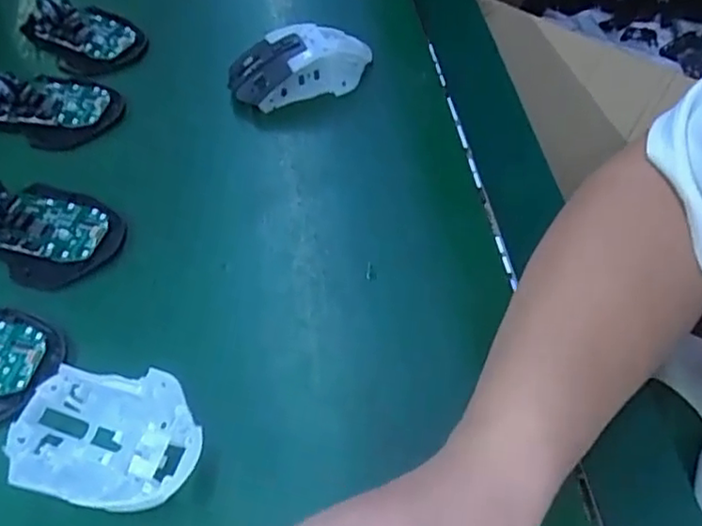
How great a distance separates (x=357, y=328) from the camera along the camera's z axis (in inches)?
15.35

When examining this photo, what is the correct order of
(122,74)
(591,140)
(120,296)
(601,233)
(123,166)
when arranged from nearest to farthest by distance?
(601,233)
(120,296)
(123,166)
(122,74)
(591,140)

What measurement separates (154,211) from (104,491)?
0.635 ft

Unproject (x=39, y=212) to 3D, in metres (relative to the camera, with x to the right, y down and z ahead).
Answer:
(-0.214, -0.035, 0.443)

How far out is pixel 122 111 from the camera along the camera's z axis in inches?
20.03

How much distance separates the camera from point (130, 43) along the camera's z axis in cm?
54.3

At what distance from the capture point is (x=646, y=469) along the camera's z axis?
31.9cm

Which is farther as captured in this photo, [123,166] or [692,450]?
[123,166]

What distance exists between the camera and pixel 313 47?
49.1 cm

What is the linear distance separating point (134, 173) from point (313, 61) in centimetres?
15.7

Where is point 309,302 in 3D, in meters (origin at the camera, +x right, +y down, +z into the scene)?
(-0.026, 0.025, 0.402)

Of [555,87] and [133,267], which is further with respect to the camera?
[555,87]

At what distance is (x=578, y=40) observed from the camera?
653 millimetres

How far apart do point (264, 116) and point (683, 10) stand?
1.949 ft

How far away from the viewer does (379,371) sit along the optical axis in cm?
37.6

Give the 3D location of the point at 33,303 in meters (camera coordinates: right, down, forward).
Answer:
(-0.202, 0.026, 0.410)

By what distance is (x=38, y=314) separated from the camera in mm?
406

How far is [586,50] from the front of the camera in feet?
2.121

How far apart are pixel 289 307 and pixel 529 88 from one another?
1.173ft

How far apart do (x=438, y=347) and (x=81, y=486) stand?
0.676 feet

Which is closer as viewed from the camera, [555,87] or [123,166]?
[123,166]

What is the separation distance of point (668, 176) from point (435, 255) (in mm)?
146

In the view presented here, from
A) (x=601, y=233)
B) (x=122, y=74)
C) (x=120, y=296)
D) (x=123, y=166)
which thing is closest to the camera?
(x=601, y=233)
